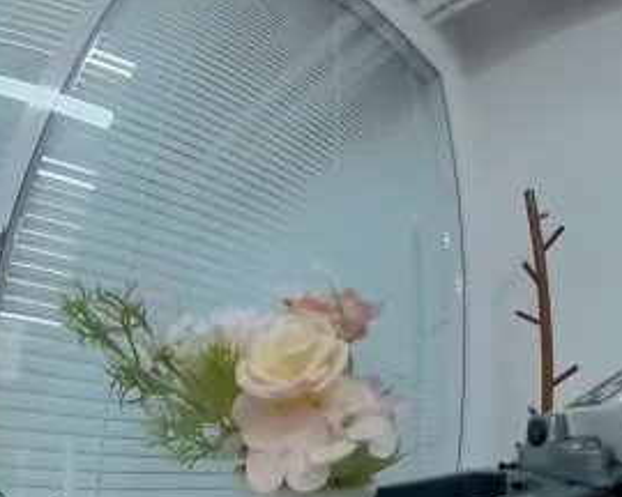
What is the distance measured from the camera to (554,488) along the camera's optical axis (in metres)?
0.126

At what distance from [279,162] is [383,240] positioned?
31.1 centimetres

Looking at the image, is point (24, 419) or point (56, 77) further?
point (56, 77)

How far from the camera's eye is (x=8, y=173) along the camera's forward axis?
1.167 ft

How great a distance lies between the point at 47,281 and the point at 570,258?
1.375 m

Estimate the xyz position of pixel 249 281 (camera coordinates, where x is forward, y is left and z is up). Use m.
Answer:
(0.571, 0.100, -0.053)

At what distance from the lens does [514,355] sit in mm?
1044

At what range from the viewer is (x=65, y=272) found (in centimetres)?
38.6

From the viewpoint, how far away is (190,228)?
1.737 feet

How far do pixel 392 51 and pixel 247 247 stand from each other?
1.069 meters

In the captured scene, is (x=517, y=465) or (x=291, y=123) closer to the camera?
(x=517, y=465)

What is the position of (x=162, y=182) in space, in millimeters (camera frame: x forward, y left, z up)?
(524, 224, 109)

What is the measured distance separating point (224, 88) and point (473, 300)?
90.3 cm

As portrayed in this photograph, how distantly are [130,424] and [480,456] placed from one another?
1.018 m

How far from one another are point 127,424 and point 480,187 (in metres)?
1.415

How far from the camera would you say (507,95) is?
4.936 ft

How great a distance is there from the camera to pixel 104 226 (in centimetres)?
44.1

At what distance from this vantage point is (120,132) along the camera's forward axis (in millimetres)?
502

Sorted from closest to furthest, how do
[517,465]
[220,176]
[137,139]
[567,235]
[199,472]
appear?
[517,465]
[199,472]
[137,139]
[220,176]
[567,235]

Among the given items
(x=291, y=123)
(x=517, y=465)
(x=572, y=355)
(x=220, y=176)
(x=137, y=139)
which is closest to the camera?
(x=517, y=465)

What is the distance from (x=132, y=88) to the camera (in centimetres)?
54.0

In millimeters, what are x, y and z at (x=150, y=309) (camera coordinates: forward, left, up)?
(447, 221, -76)

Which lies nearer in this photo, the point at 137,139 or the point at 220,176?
the point at 137,139
